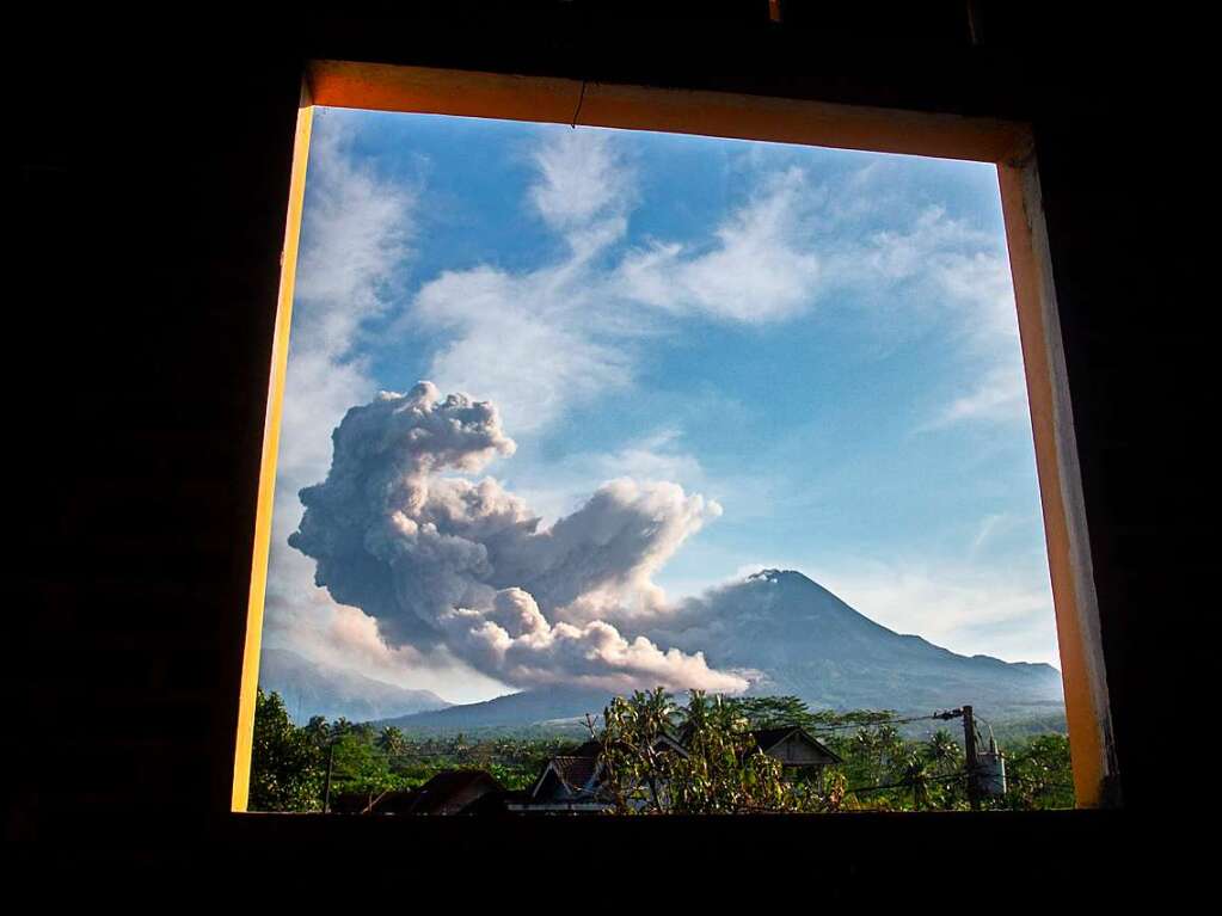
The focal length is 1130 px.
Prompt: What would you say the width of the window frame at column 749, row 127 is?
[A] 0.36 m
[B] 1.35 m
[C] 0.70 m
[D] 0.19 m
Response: [B] 1.35 m

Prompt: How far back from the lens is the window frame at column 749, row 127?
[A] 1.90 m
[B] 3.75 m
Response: [A] 1.90 m

